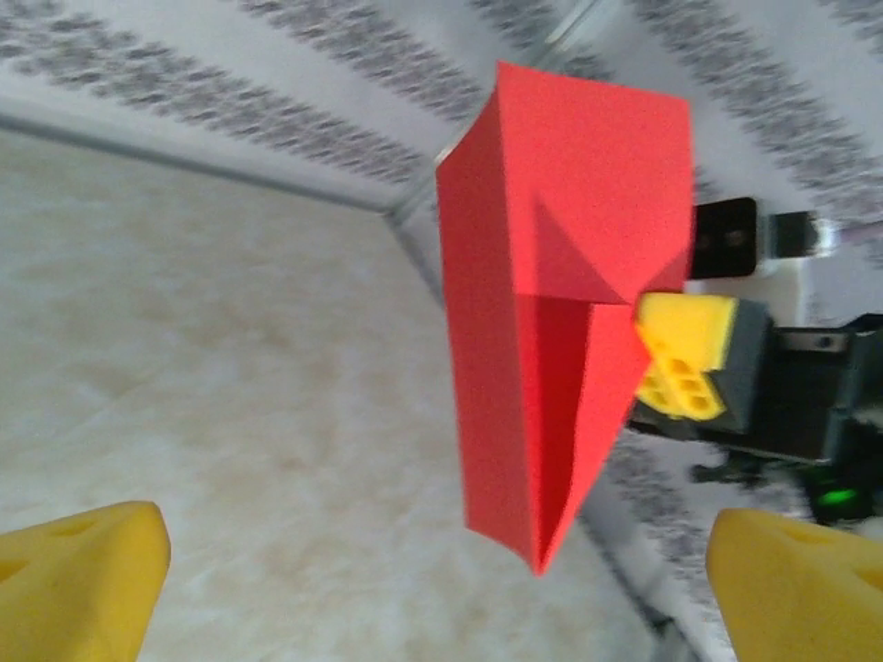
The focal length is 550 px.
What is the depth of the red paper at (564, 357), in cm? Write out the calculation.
True size: about 17.6 cm
Edge pixels: (564, 77), (564, 533)
Apparent size = 533 - 77 = 456 px
Distance = focal length * true size / apparent size = 550 * 17.6 / 456 = 21.2 cm
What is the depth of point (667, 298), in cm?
22.0
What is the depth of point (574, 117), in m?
0.22
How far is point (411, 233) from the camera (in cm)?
92.2
